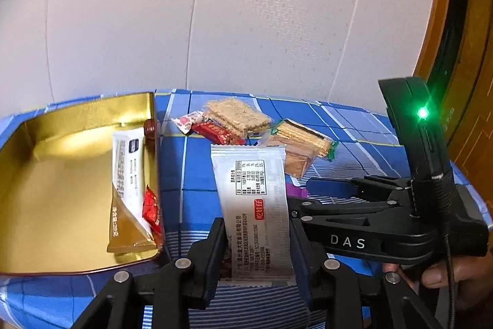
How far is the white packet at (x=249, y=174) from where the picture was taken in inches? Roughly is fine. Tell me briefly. That's 5 inches.
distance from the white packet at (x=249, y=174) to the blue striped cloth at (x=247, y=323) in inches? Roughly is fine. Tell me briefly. Close to 4 inches.
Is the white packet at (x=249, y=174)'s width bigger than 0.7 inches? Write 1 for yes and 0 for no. 1
